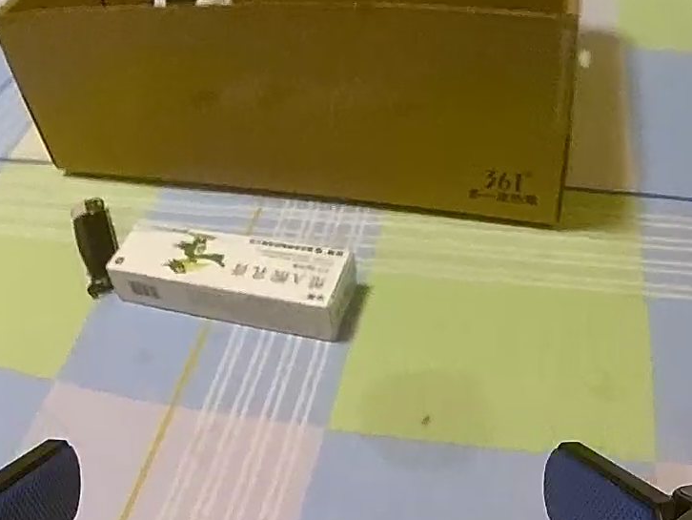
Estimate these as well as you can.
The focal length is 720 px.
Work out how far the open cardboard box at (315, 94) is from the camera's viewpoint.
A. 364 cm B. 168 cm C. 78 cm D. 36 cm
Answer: D
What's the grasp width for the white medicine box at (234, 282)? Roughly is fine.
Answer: 5 cm
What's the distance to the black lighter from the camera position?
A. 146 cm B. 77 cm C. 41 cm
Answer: C
